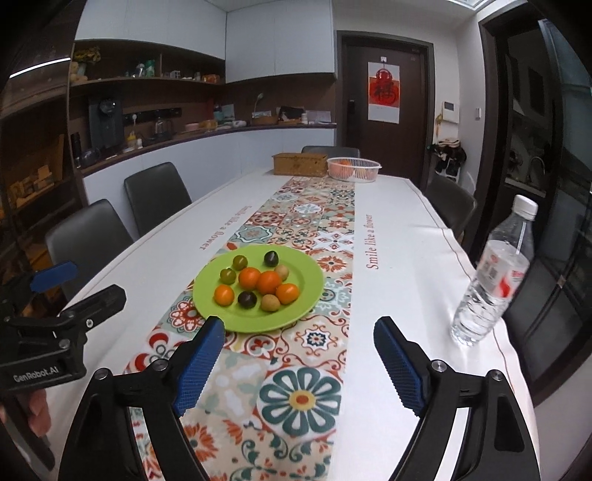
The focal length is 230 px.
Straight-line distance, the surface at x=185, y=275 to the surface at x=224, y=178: 62 in.
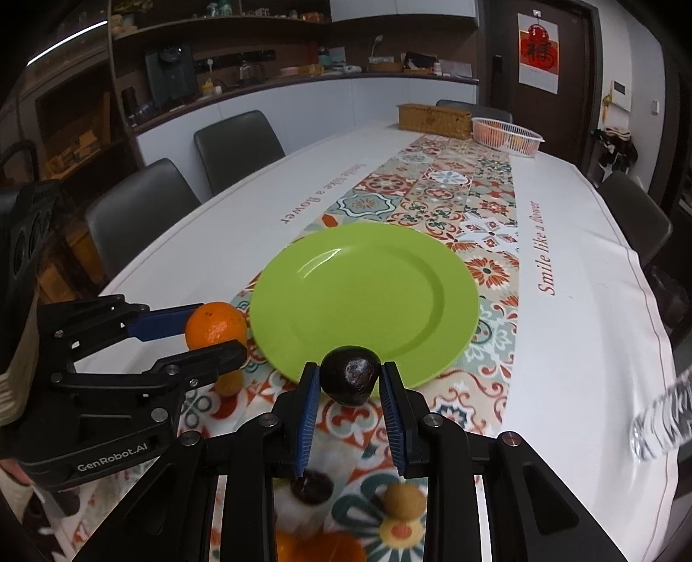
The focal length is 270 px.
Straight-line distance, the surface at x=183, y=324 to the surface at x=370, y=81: 79 in.
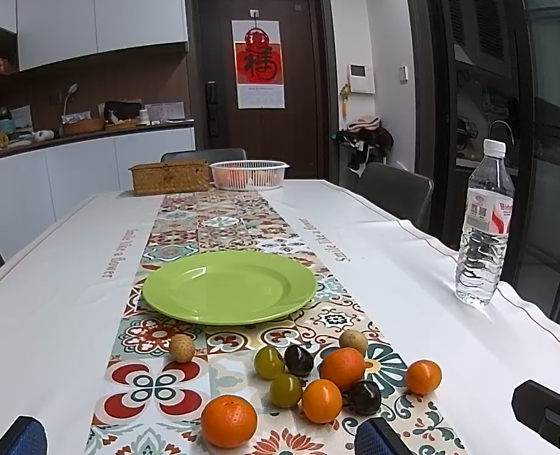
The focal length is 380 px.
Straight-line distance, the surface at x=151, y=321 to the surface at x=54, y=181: 77 in.
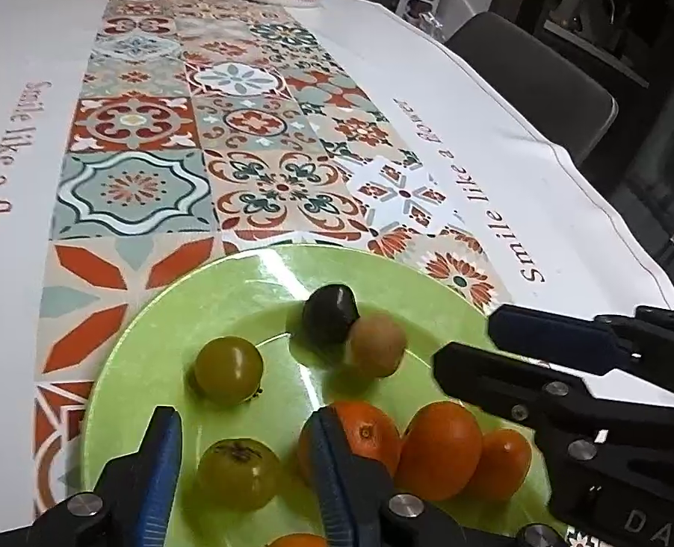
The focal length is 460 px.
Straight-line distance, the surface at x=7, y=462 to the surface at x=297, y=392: 5 in.
